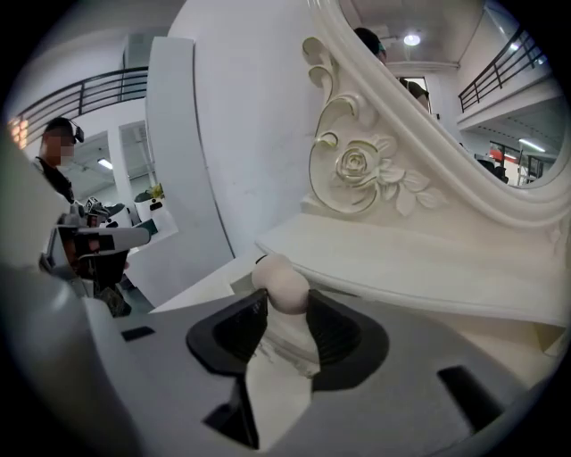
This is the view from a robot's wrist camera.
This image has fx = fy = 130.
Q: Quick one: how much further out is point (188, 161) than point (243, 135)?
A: Approximately 17.5cm.
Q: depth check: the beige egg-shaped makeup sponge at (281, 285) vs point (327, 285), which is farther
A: Point (327, 285).
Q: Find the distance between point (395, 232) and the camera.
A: Approximately 17.0cm.
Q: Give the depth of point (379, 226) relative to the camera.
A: Approximately 19.0cm.
